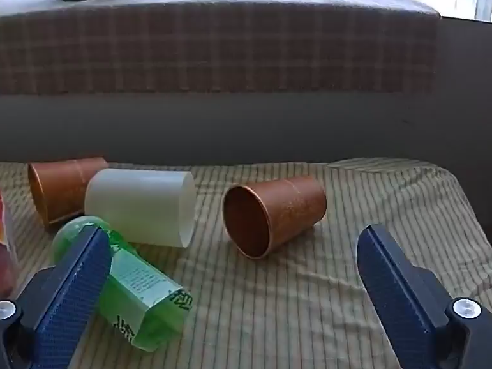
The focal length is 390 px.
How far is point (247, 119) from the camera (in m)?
0.588
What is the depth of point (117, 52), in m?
0.544
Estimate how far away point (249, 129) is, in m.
0.594
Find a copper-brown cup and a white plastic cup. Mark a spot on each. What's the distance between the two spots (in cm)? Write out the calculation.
Copper-brown cup: at (300, 200), depth ≈ 35.8 cm
White plastic cup: at (151, 206), depth ≈ 33.9 cm
Gap in the image plane ≈ 13.5 cm
Depth gap = 35.8 − 33.9 = 1.9 cm
Total distance = √(gap in the image plane² + depth gap²) = √(13.5² + 1.9²) = 13.6 cm
